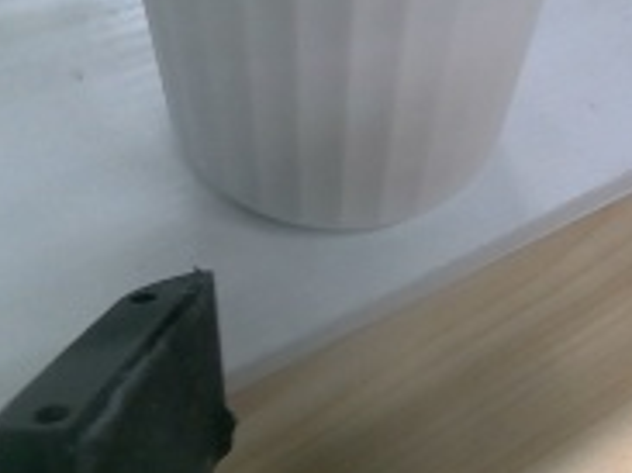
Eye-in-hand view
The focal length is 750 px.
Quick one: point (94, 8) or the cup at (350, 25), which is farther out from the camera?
point (94, 8)
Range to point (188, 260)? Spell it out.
one hundred seventy millimetres
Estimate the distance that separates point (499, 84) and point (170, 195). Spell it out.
seventy-nine millimetres
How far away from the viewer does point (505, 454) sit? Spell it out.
one hundred fifty-eight millimetres
